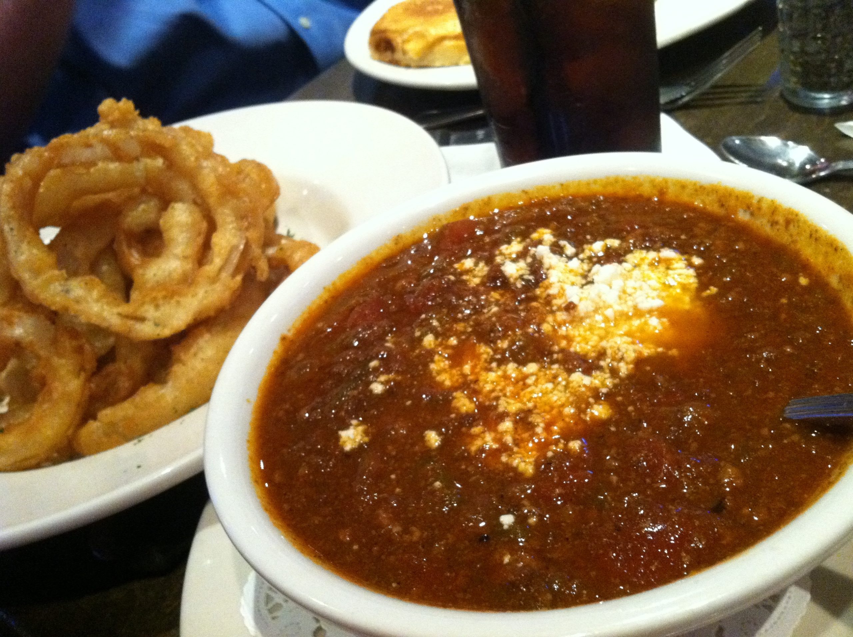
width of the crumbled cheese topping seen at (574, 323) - 4.2 cm
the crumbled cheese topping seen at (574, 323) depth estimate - 21.1 cm
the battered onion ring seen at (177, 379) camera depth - 27.0 cm
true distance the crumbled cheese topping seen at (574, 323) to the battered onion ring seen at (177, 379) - 11.6 cm
